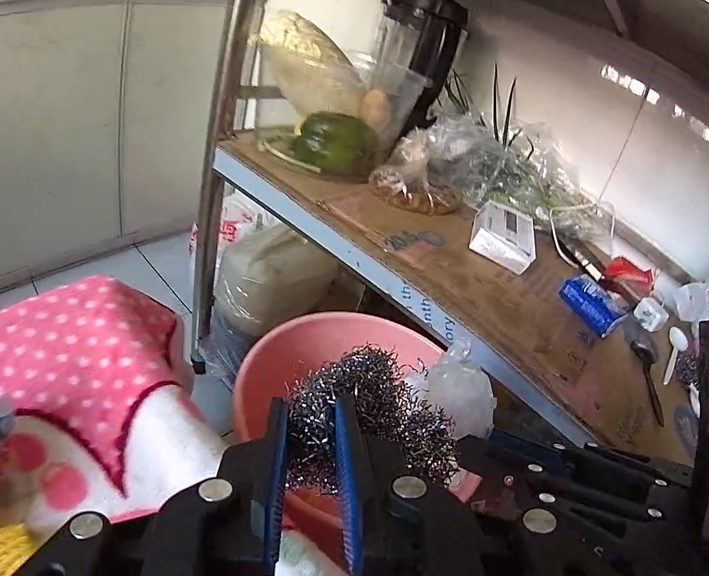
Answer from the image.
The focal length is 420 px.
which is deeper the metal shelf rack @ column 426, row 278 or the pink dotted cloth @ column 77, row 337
the metal shelf rack
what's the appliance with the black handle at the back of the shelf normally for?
blending food or drinks
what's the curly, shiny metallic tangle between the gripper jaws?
steel wool scrubber
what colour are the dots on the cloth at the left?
The dots are white.
